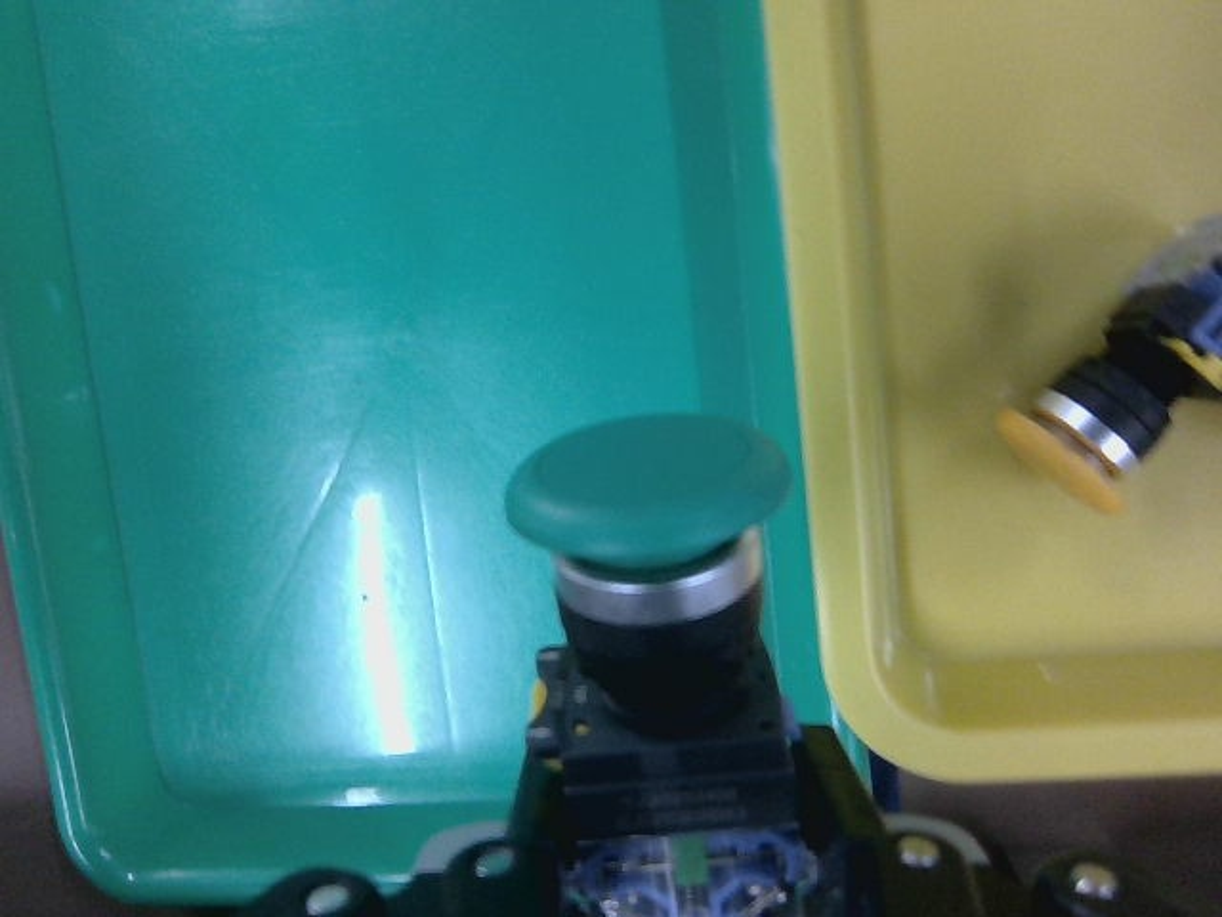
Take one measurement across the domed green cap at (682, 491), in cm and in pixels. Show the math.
True span ≈ 3.9 cm
Edge pixels: (508, 491), (785, 491)
Span in the image = 785 - 508 = 277 px
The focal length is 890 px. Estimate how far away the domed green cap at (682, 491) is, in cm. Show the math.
Depth = focal length × true span / span in the image = 890 × 3.9 / 277 = 12.5 cm
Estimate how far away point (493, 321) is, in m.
0.265
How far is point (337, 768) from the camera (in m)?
0.291
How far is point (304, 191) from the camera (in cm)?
26.7
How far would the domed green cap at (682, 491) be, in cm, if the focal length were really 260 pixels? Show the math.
Depth = focal length × true span / span in the image = 260 × 3.9 / 277 = 3.7 cm
